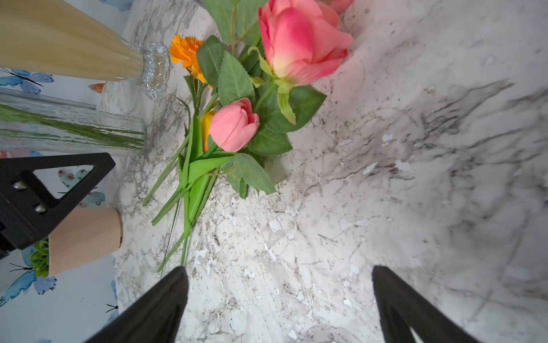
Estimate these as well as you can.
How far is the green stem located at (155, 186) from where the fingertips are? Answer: 33.0 cm.
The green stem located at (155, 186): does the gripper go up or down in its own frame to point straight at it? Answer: Down.
